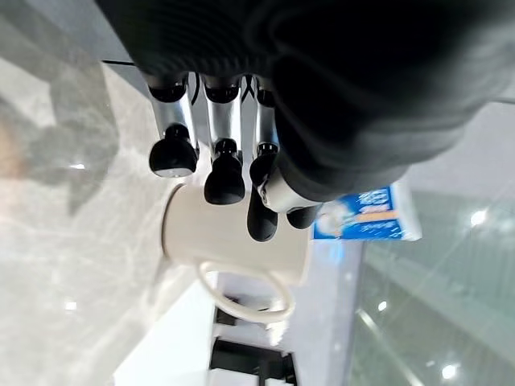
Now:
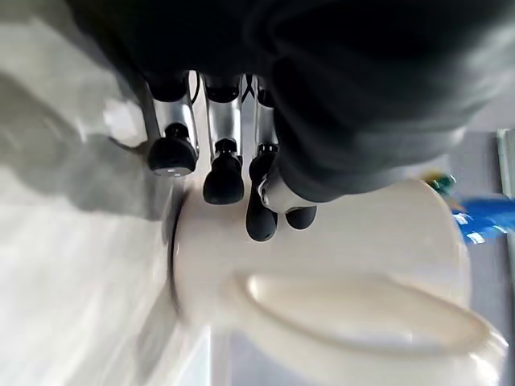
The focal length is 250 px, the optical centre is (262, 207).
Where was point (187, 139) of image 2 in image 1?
on the gripper
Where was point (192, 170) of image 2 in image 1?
on the gripper
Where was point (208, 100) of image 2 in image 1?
on the gripper
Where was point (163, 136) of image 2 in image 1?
on the gripper
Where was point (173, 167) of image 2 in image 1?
on the gripper
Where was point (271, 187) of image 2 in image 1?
on the gripper
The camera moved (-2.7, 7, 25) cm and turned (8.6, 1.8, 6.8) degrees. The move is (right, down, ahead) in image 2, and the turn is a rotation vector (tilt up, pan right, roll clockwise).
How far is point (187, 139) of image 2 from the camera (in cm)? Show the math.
In image 1: it moves with the camera, so can't triangulate
Depth ~ 12.8 cm
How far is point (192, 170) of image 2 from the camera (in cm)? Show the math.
In image 1: it moves with the camera, so can't triangulate
Depth ~ 12.5 cm
